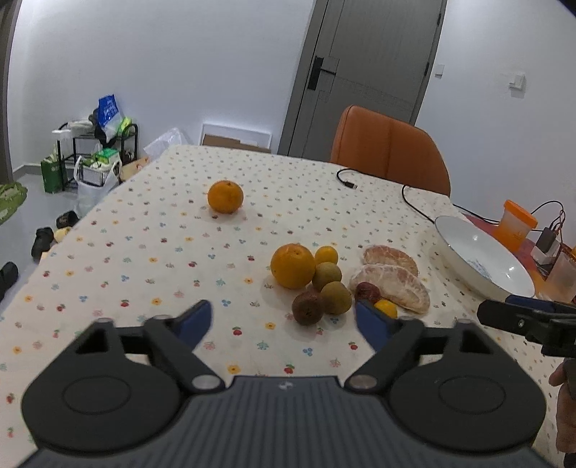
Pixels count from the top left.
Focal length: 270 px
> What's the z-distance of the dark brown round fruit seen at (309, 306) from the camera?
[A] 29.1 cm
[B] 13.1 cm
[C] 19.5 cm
C
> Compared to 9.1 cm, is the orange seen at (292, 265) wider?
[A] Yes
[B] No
B
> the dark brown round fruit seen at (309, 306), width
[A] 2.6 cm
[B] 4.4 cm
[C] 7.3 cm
A
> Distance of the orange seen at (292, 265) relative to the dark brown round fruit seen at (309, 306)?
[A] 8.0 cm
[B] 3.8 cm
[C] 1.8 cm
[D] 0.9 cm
B
